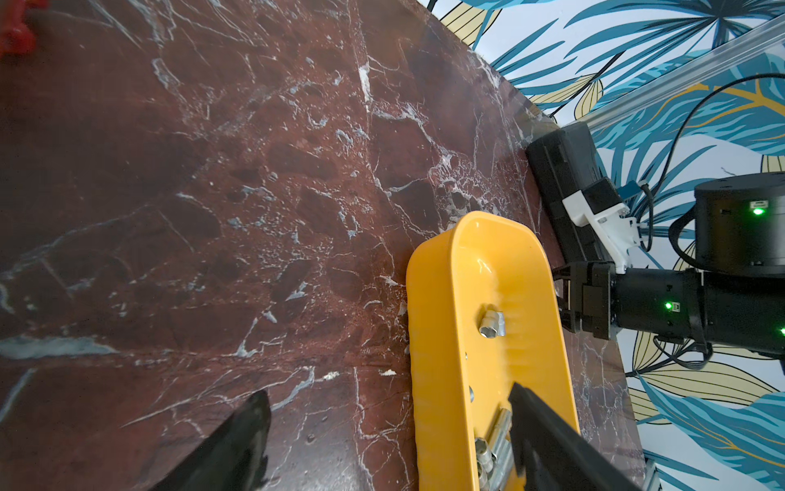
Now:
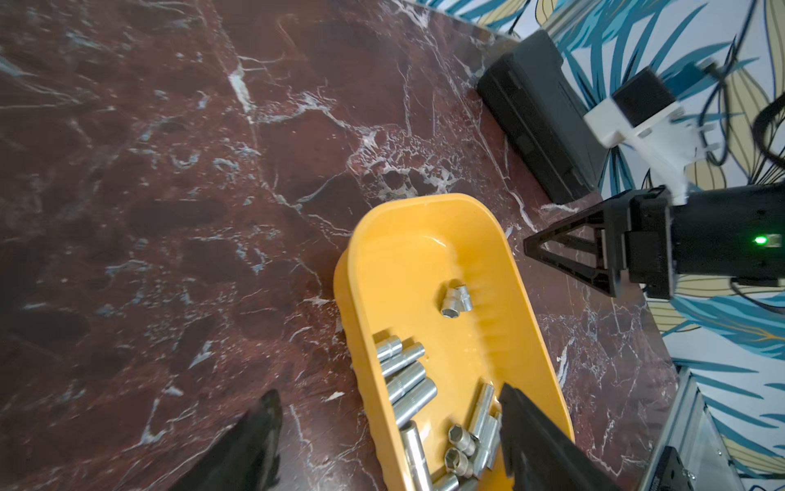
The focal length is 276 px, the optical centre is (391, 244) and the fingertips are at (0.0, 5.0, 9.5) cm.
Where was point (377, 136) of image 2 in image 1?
[452, 159]
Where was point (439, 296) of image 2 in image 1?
[478, 315]
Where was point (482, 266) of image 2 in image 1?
[521, 298]
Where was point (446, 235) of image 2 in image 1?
[494, 262]
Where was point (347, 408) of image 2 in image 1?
[396, 388]
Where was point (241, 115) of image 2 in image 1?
[361, 102]
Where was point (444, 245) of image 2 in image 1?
[490, 271]
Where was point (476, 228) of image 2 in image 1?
[526, 262]
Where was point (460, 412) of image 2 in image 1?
[482, 428]
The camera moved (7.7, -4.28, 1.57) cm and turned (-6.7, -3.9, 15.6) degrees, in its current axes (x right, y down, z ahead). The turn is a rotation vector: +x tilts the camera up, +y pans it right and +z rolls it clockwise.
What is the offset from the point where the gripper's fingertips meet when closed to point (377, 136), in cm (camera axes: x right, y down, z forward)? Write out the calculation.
In image 1: (452, 159)
Lens distortion: small
Without the rotation = (452, 159) rotated by (6.7, 3.9, -15.6) degrees = (444, 104)
Disparity in x = 444 − 377 = 67 px
Pixels from centre = 444 − 391 = 53 px
Depth = (focal length × move right − pixels from centre × move ahead) / disparity = (276 × 7.7 − 53 × 1.57) / 67 = (2125.2 − 83.21) / 67 = 2041.99 / 67 = 30.5 cm
Right of the camera ≈ -1.6 cm
Down from the camera ≈ -11.3 cm
From the fingertips = (right, down, depth) − fingertips = (-1.6, -11.3, 30.5) − (0.0, 5.0, 9.5) = (-1.6, -16.3, 21.0) cm
If I closed now, would that point be between the fingertips? no
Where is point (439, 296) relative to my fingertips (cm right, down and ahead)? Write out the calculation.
In image 1: (478, 315)
Lens distortion: small
Without the rotation = (478, 315) rotated by (6.7, 3.9, -15.6) degrees = (509, 255)
Disparity in x = 509 − 439 = 70 px
Pixels from centre = 509 − 391 = 118 px
Depth = (focal length × move right − pixels from centre × move ahead) / disparity = (276 × 7.7 − 118 × 1.57) / 70 = (2125.2 − 185.26) / 70 = 1939.94 / 70 = 27.7 cm
Right of the camera ≈ 4.7 cm
Down from the camera ≈ 4.9 cm
From the fingertips = (right, down, depth) − fingertips = (4.7, 4.9, 27.7) − (0.0, 5.0, 9.5) = (4.7, -0.1, 18.2) cm
If I closed now, would that point be between the fingertips? no
